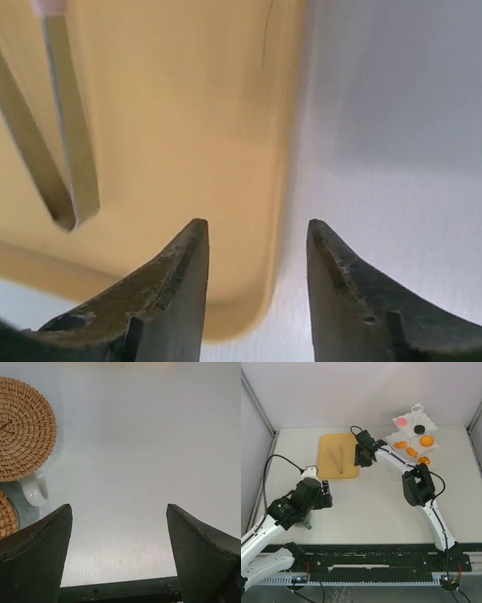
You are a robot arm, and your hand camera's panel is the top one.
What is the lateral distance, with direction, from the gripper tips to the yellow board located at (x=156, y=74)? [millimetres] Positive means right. -36
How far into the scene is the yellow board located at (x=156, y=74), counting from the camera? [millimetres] 171
